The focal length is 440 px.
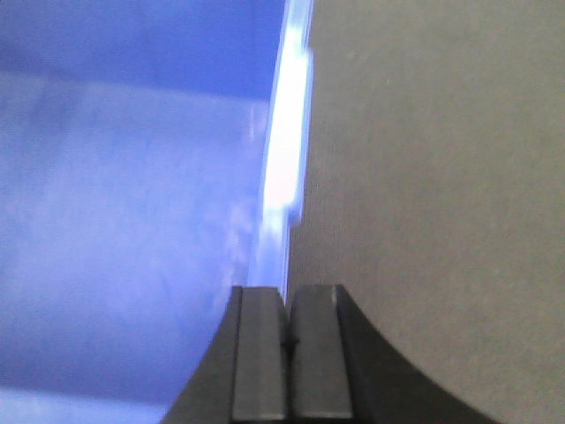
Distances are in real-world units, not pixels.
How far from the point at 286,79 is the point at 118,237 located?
23.0 centimetres

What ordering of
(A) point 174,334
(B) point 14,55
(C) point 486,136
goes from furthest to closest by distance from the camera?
(C) point 486,136, (B) point 14,55, (A) point 174,334

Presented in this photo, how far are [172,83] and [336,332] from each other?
0.408 meters

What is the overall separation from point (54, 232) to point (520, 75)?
53.7 cm

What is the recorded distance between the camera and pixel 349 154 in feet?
1.507

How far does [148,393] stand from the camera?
323 mm

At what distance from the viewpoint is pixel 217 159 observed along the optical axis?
431 millimetres

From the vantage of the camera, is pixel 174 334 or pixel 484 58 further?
pixel 484 58

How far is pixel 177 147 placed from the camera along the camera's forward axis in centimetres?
43.4

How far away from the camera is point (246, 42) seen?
0.402 m

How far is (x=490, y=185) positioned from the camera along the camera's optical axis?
0.449 metres

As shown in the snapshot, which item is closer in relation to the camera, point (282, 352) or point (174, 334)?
point (282, 352)

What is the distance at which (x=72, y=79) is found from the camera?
1.516 ft

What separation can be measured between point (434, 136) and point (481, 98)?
86mm

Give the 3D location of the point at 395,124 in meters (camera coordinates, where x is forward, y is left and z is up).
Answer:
(0.482, -0.127, 0.080)

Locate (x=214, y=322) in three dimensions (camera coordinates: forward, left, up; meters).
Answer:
(0.343, 0.051, -0.098)

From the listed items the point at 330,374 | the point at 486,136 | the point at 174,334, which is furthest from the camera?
the point at 486,136

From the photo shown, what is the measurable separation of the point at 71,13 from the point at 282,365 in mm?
403

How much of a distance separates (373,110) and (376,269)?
189 millimetres

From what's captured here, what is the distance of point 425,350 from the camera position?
1.196 ft

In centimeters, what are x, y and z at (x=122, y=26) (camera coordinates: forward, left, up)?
(39.7, 14.2, 15.5)

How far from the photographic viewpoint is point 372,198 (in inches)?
17.09
